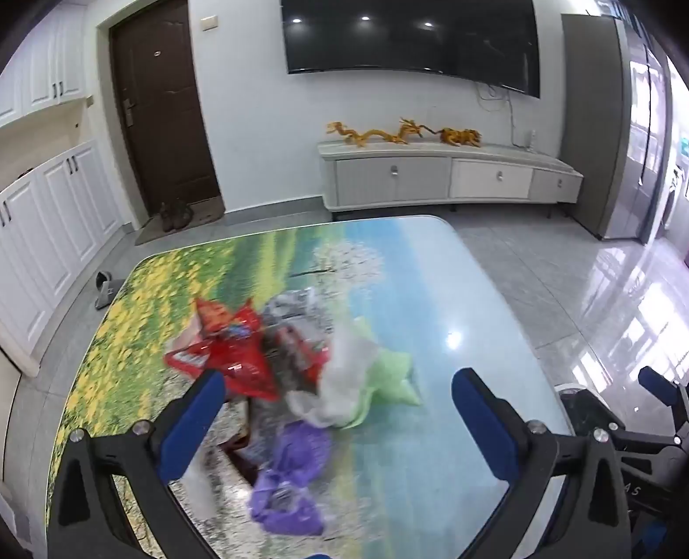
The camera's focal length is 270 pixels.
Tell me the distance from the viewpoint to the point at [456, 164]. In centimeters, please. The point at [456, 164] sits about 119.9 cm away.
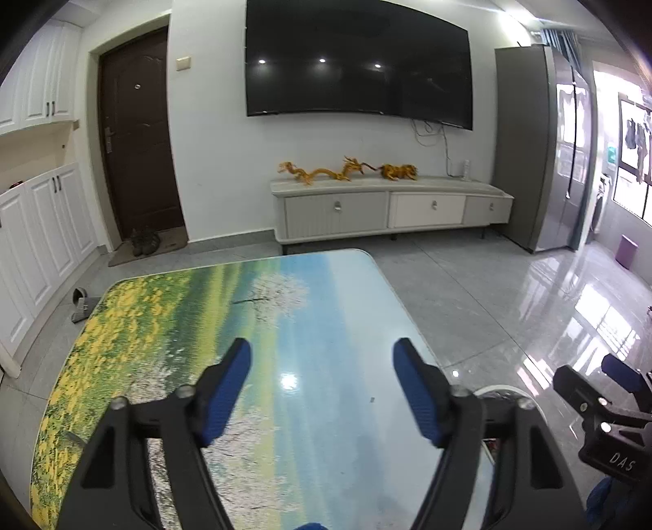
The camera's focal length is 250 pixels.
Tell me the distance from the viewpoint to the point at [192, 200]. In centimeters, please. The point at [192, 200] sits about 137.4 cm away.
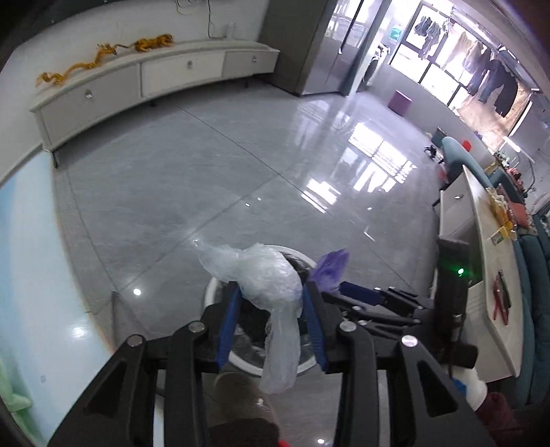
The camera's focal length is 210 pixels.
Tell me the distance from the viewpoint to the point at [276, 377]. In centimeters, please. The point at [276, 377] sits about 10.5 cm away.
